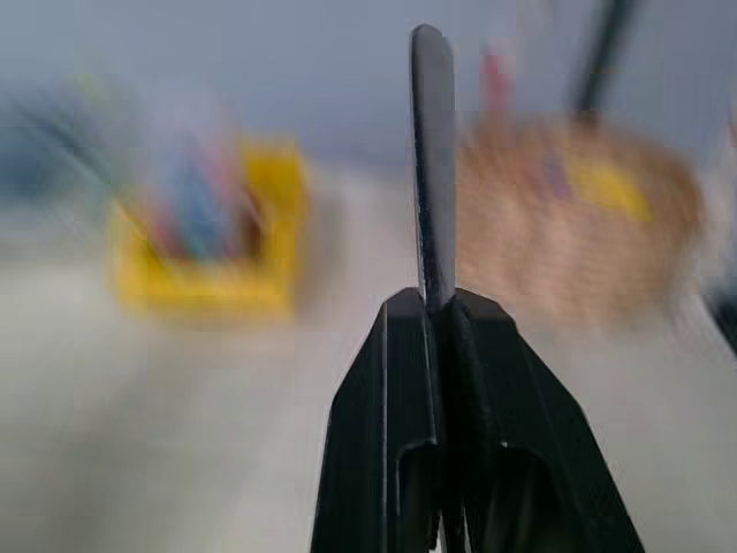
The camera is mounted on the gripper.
Q1. Give me the range from the camera to the metal spoon at (430, 163).
A1. 0.099 m

Q2. Please tell me the depth of pixel (624, 302) as seen from the camera.
A2. 0.347 m

Q3. What's the depth to pixel (172, 260)?
A3. 0.333 m

